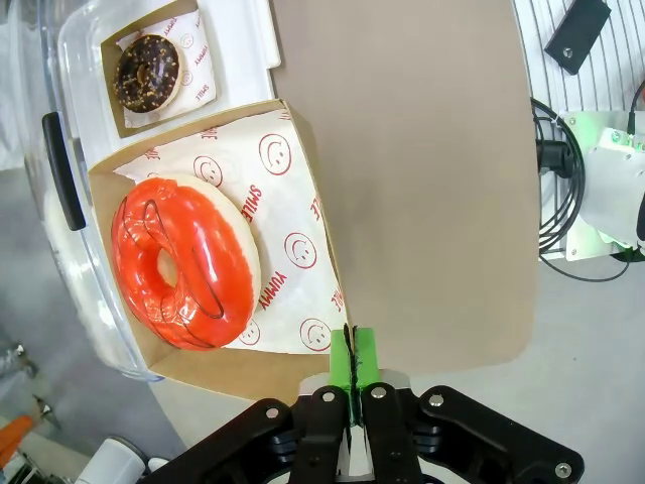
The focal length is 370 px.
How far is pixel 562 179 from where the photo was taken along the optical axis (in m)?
0.45

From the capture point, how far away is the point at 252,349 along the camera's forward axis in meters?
0.20

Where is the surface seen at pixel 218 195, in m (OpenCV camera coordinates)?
(-0.045, -0.023, 0.155)

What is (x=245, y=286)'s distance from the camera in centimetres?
15.6

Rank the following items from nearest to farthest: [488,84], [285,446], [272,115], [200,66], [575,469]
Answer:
[575,469] → [285,446] → [272,115] → [488,84] → [200,66]

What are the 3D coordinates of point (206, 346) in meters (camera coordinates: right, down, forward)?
(-0.056, 0.048, 0.167)

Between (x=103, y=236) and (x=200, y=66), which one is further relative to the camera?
(x=200, y=66)

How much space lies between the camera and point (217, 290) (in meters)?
0.15

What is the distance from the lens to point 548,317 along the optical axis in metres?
1.19

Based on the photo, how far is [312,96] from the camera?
36.3cm

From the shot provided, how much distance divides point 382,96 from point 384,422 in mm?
335

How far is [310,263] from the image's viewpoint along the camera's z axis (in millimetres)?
164

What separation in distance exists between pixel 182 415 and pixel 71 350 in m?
0.94

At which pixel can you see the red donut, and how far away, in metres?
(181,262), 0.150 metres

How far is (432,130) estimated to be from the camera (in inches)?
14.06

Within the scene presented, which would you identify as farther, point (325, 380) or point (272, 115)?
point (272, 115)

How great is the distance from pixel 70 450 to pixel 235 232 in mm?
4328

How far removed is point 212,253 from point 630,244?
50.1cm
